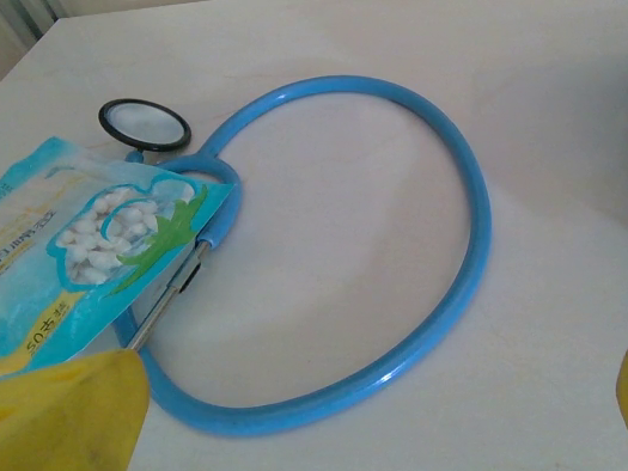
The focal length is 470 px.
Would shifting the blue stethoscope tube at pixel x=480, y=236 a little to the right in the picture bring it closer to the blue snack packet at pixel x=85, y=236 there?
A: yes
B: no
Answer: B: no
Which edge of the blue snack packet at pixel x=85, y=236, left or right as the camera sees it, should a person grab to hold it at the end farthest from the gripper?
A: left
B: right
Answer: A: left
